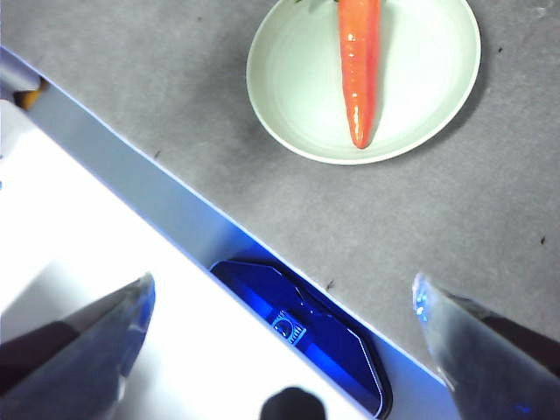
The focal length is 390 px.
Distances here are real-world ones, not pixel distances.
How far from the point at (97, 87) is the point at (360, 91)? Roughly is fine. ~30cm
How far off is the point at (492, 274) from the point at (389, 123)? Roughly is fine. ~15cm
Report the depth value at the point at (360, 91). Roughly is fine. ~33cm
For this image, determine the depth of the point at (389, 123). Roughly is fine. ~34cm
The point at (487, 241) and the point at (463, 117): distance? Roughly is fine. ~11cm
What distance is the point at (74, 176) from the camera at? Roughly is fine. ~42cm
Camera-to-point at (463, 117) range? Roughly is fine. ~33cm
What depth does the camera see the point at (487, 241) at? Roughly is fine. ~30cm
